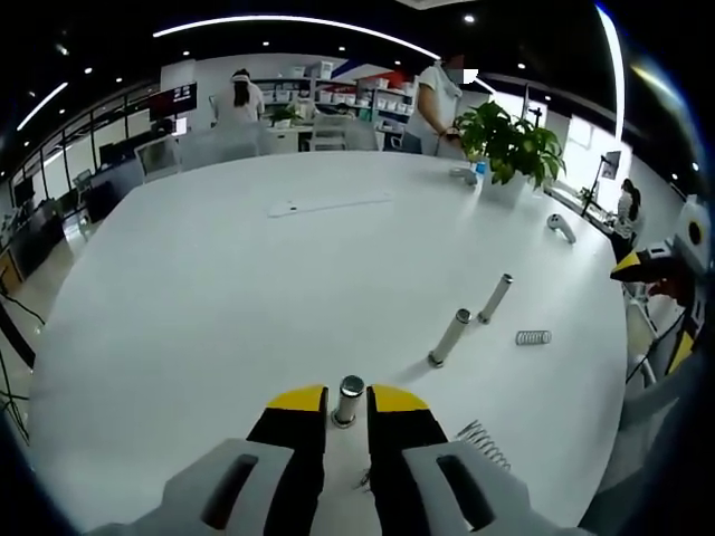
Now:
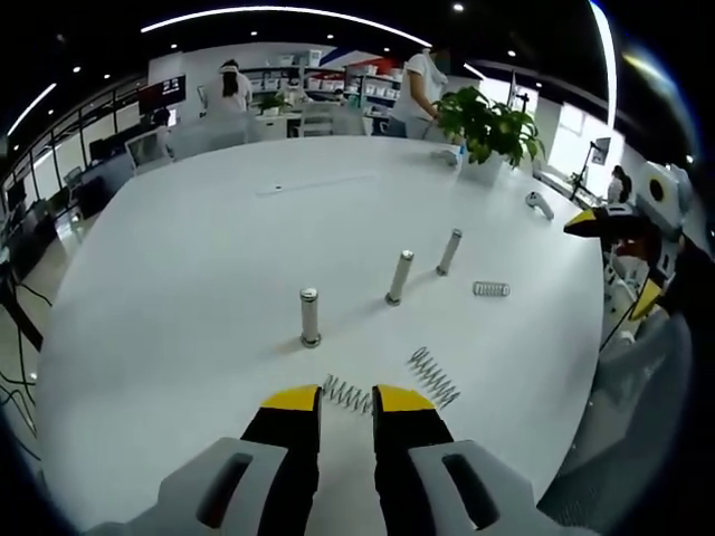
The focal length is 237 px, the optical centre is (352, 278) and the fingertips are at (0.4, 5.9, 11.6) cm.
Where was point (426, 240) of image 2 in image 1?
[448, 272]
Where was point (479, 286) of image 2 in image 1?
[521, 335]
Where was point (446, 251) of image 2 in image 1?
[491, 297]
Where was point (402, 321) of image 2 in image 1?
[444, 378]
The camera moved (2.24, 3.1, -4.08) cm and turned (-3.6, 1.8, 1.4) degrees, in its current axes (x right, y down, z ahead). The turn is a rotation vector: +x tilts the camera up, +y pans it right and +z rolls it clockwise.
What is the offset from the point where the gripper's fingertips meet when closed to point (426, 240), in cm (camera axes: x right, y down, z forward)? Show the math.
Same point in image 1: (448, 272)
Lens distortion: too large to triangulate
Depth ≈ 32.9 cm
Right of the camera ≈ 10.7 cm
Down from the camera ≈ -5.5 cm
Offset = (right, down, depth) - fingertips = (10.7, -5.5, 32.9) - (0.4, 5.9, 11.6) = (10.3, -11.4, 21.3) cm
Is that point where the fingertips would close? no
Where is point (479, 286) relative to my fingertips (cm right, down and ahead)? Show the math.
Same point in image 1: (521, 335)
Lens distortion: too large to triangulate
Depth ≈ 25.4 cm
Right of the camera ≈ 15.2 cm
Down from the camera ≈ 0.9 cm
Offset = (right, down, depth) - fingertips = (15.2, 0.9, 25.4) - (0.4, 5.9, 11.6) = (14.8, -5.0, 13.8) cm
Is that point where the fingertips would close? no
